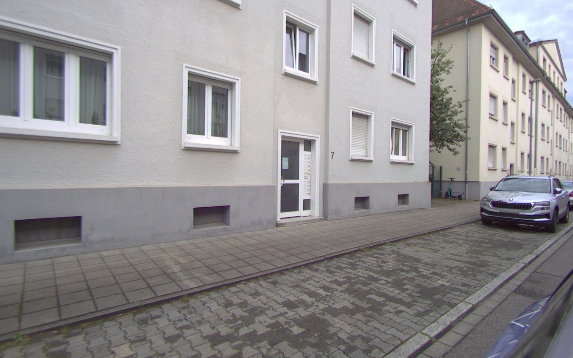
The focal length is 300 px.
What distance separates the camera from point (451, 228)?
854cm

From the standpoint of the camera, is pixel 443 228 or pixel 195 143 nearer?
pixel 195 143

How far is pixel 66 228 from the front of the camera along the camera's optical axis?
4750 mm

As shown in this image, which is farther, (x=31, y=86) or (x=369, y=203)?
(x=369, y=203)

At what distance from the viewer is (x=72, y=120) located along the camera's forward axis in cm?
483

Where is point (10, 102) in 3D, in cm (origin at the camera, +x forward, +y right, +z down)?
(450, -413, -107)

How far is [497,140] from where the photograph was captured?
18.9 metres

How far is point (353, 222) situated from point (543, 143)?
29714mm

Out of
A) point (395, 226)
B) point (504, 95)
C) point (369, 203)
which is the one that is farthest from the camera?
point (504, 95)

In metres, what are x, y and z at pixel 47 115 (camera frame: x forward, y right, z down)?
(4.76, -3.78, -0.94)

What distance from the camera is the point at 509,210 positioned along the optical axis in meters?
8.61

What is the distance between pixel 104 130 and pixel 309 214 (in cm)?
551

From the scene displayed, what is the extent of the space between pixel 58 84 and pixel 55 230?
229 centimetres

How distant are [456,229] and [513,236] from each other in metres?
1.27

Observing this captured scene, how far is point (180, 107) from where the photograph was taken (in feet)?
18.9

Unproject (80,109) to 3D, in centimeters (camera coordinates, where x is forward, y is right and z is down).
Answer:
(495, -338, -107)

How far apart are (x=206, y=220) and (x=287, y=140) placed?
10.1 feet

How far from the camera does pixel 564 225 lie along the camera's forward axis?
9380 millimetres

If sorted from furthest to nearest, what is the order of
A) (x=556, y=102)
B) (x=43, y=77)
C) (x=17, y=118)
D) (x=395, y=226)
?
(x=556, y=102), (x=395, y=226), (x=43, y=77), (x=17, y=118)

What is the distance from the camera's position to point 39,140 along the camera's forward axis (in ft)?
14.5

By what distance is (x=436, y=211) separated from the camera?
11.2 meters

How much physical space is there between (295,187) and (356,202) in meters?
2.52

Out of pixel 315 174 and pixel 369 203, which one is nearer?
pixel 315 174
